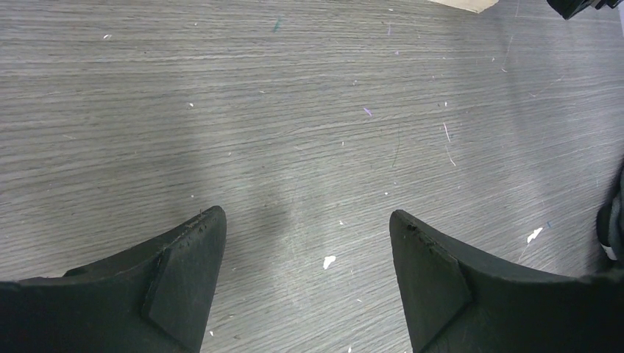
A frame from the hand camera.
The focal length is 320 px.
Q: If I'm looking through this camera, how far away is the surface at x=215, y=234, in centimeters?
A: 13.4 cm
Q: Quick one: how much further out is the surface at x=279, y=207 than the surface at x=441, y=270, in centimeters?
A: 11.2 cm
Q: how far the surface at x=133, y=300 from the surface at x=441, y=270
I need it in centimeters.
A: 8.0 cm
Q: Need depth of the surface at x=225, y=320 from the camera. I need it in centimeters.
A: 18.2 cm
Q: Given the surface at x=133, y=300 and the surface at x=369, y=152, return the one farther from the camera.
A: the surface at x=369, y=152
Q: What's the distance to the surface at x=473, y=264 from the camera position, in centimeters?
A: 8.1 cm
